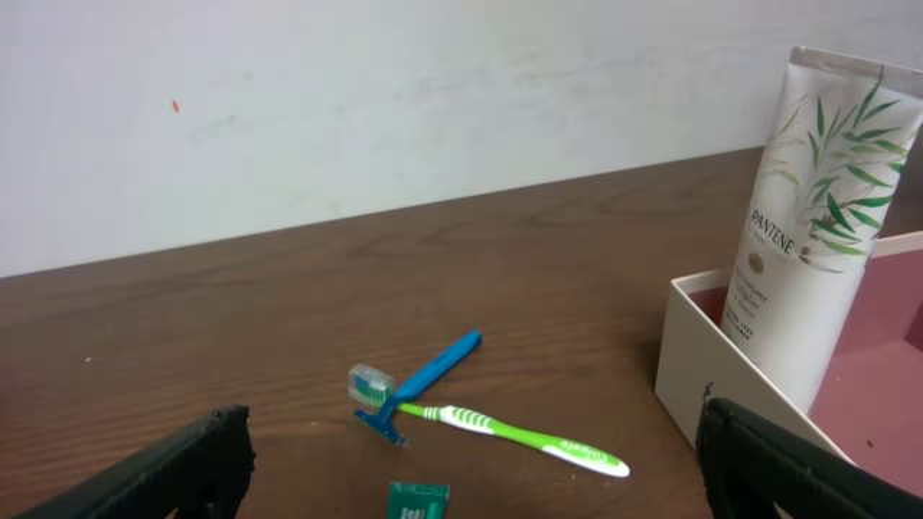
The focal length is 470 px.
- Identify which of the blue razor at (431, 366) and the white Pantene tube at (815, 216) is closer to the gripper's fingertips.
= white Pantene tube
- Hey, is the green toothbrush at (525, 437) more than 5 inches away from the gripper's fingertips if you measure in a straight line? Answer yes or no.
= Yes
